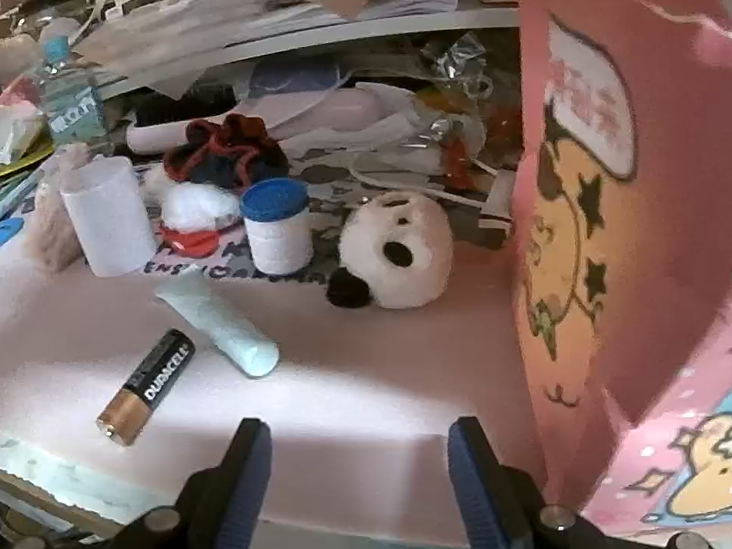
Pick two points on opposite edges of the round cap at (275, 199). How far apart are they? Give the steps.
Actual size ~ 3.0 cm
Endpoints: (240, 204), (308, 195)
Size in pixels = sqrt((308 - 240)**2 + (204 - 195)**2) = 69 px
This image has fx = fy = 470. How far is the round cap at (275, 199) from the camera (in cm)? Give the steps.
Distance = focal length * actual size / size in pixels = 470 * 3.0 / 69 = 20.4 cm
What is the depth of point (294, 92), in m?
0.334
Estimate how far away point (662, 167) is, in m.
0.060
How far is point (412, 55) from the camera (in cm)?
37.7
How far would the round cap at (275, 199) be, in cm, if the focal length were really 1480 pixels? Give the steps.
Distance = focal length * actual size / size in pixels = 1480 * 3.0 / 69 = 64.3 cm
